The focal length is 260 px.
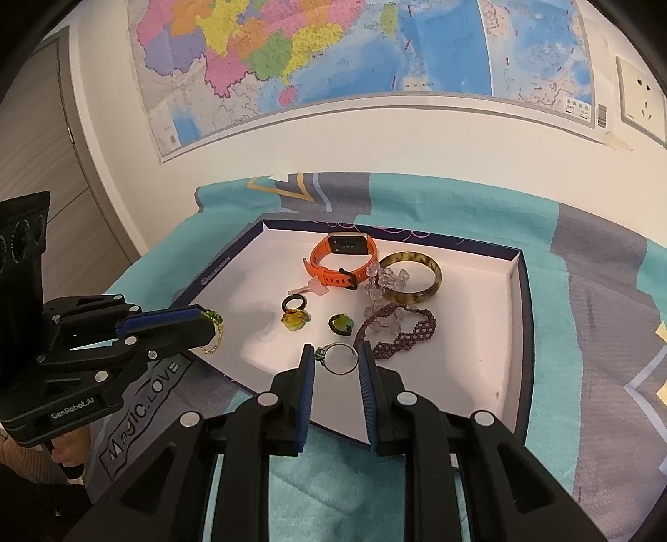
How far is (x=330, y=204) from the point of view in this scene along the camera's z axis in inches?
14.77

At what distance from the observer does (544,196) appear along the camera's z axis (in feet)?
0.721

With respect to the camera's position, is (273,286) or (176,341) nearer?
(176,341)

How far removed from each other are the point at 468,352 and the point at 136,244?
155.4 centimetres

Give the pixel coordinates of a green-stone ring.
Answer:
[340, 324]

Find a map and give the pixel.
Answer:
(333, 63)

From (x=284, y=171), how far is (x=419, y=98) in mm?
253

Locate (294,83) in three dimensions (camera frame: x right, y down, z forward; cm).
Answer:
(-5.8, -29.3, 27.5)

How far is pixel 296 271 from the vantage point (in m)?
0.264

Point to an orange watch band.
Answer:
(341,259)

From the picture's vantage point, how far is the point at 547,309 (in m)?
0.167

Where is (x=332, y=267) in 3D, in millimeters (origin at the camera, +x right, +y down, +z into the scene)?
(-2, -21, 258)

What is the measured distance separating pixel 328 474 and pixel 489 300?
0.597 ft

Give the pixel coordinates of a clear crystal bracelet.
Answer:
[385,279]

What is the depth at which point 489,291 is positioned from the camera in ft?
0.644

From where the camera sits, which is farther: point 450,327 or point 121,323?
point 450,327

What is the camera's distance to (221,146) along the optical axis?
420 millimetres

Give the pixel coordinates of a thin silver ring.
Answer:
(341, 359)

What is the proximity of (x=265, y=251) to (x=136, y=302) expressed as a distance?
222 mm

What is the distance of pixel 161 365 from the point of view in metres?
0.204

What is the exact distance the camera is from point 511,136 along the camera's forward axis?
201mm
